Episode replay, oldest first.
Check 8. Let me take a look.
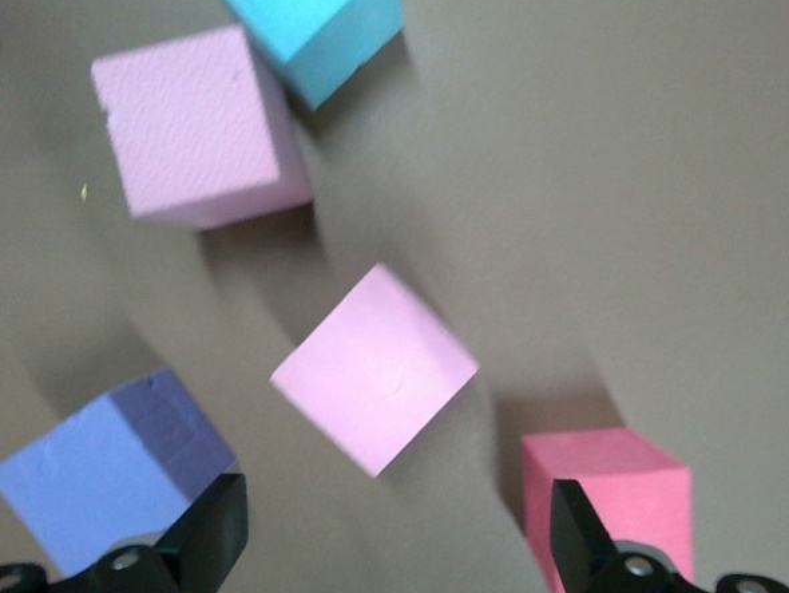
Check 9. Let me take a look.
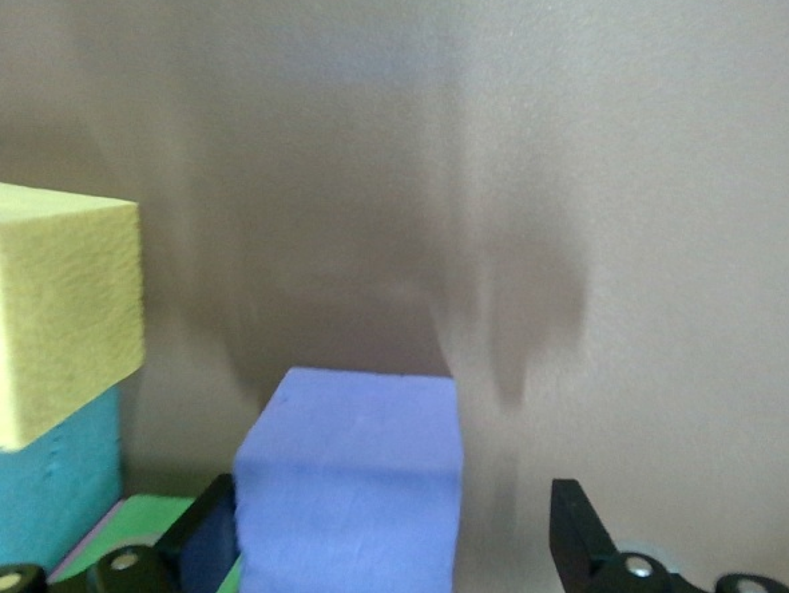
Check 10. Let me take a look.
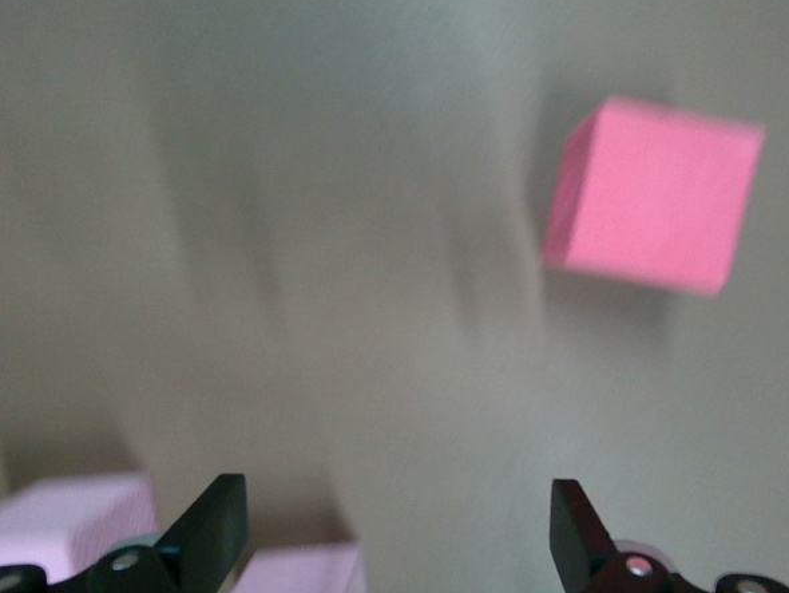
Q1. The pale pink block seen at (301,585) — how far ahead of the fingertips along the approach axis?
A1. About 7.4 cm.

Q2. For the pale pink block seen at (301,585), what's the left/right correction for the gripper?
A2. Left 5.2 cm.

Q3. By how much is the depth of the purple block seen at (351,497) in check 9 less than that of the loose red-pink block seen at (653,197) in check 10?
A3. 6.1 cm.

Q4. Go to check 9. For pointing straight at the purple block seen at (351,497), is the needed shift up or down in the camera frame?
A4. Up.

